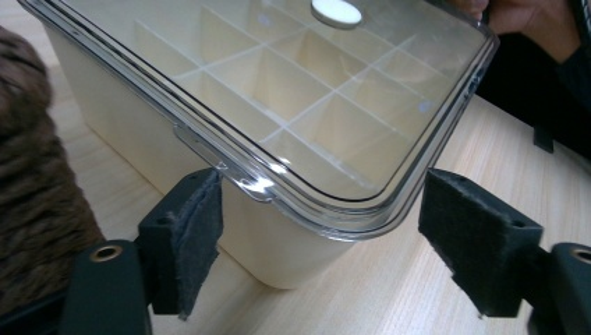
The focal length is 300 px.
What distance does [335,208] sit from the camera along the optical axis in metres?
0.104

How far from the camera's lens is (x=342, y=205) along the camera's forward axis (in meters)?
0.105

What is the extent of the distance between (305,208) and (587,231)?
0.295m

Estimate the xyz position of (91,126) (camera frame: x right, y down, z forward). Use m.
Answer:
(-0.129, -0.026, 0.189)

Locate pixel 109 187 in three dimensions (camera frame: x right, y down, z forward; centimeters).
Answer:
(-10.4, 1.1, 16.8)

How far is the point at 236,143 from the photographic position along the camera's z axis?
0.307 ft

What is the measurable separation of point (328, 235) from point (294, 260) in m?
0.038

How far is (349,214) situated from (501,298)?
0.156 ft

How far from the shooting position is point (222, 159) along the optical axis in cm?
9.3

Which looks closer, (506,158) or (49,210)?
(49,210)

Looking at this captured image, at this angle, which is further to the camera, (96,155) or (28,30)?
(28,30)

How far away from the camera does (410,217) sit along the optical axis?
0.215m

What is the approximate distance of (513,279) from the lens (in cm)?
6.9

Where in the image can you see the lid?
(293, 98)

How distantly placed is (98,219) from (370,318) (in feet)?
0.501

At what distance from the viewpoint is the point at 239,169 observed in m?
0.091

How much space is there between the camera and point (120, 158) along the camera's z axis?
0.597ft

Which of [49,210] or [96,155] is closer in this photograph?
[49,210]
